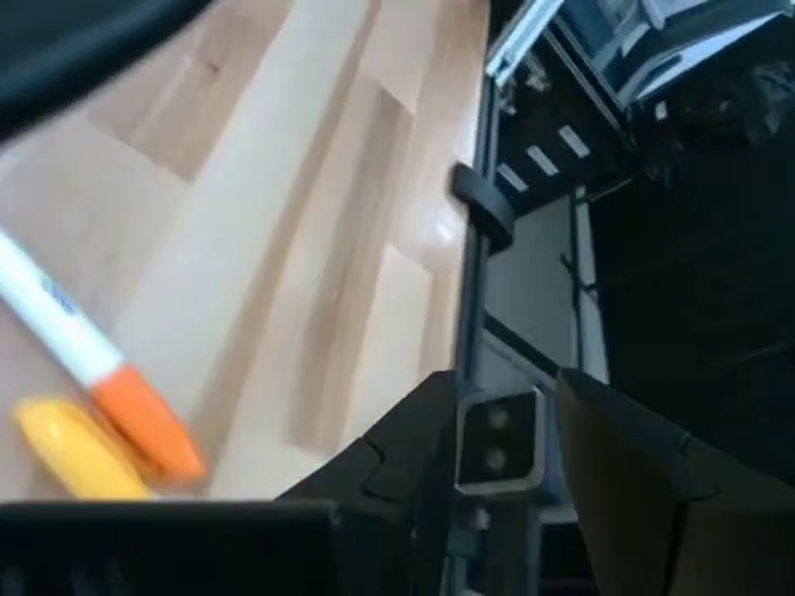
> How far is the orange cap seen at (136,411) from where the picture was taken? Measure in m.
0.147 meters.
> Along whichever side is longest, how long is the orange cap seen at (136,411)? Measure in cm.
3.6 centimeters.
